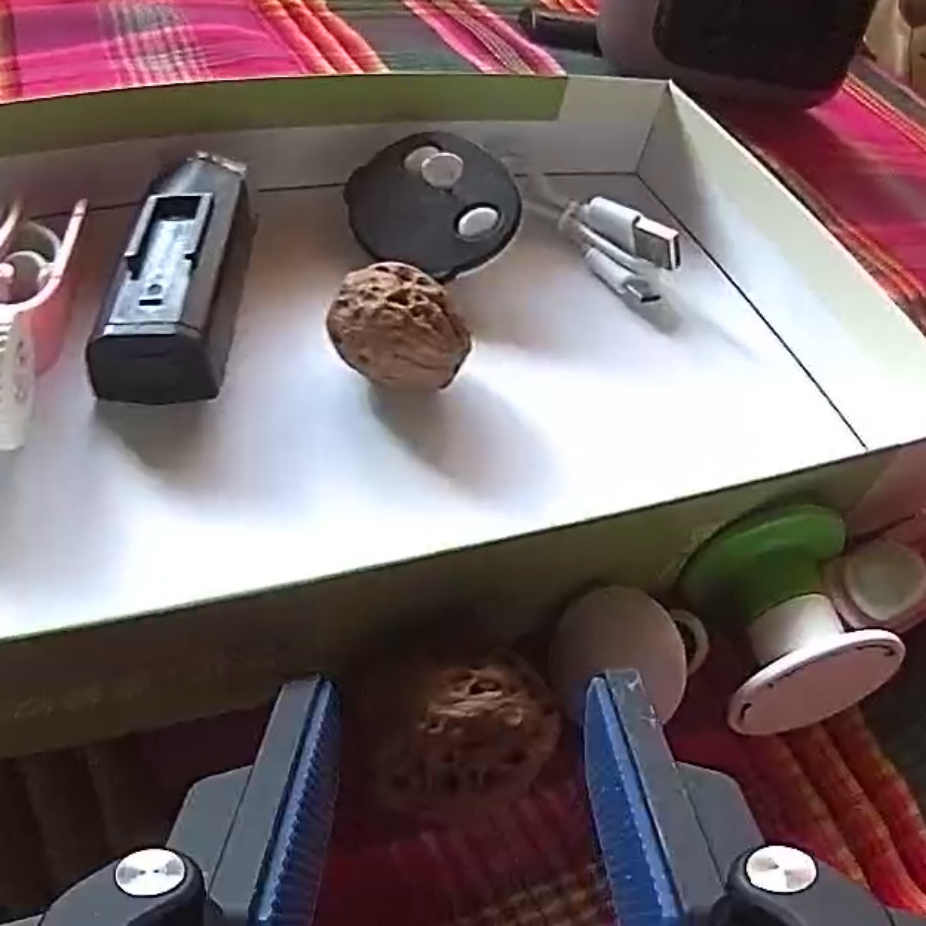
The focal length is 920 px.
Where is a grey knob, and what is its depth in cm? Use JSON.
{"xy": [618, 638], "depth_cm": 14.6}
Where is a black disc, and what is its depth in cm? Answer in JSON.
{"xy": [432, 193], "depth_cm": 21.7}
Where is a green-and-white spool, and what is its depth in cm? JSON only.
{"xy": [788, 594], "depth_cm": 15.4}
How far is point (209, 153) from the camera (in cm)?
22.0
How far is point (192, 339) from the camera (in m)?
0.168
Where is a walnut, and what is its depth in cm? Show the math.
Pixel: (398, 324)
Opposite edges: (339, 285), (460, 370)
Apparent size = sqrt((460 - 339)^2 + (370 - 285)^2) = 148 px
Real size: about 3.0 cm
Depth = focal length * real size / apparent size = 920 * 3.0 / 148 = 18.6 cm
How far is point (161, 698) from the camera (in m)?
0.129
